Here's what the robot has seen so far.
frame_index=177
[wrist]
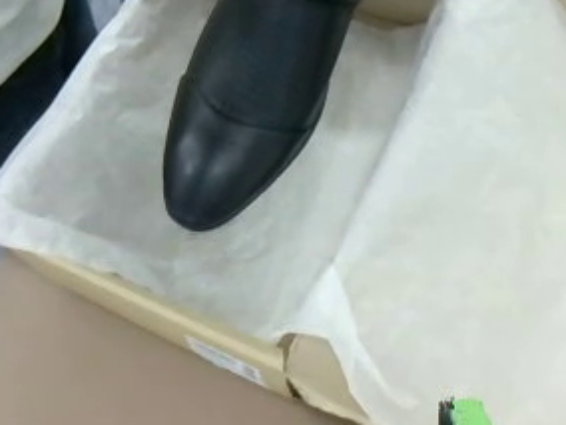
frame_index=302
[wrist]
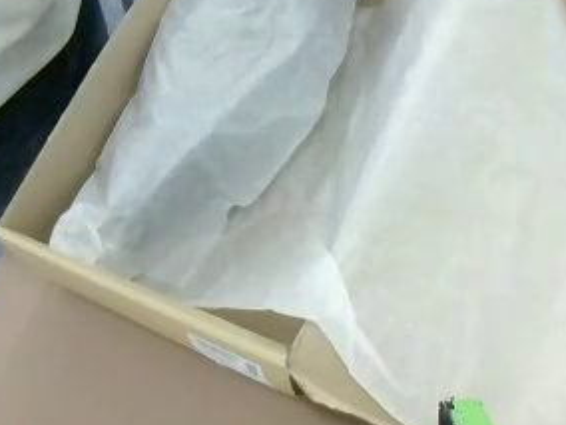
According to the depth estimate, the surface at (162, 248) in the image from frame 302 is 19.3 inches from the camera.
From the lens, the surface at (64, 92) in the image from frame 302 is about 31.9 inches away.
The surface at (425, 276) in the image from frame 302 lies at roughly 16.8 inches from the camera.
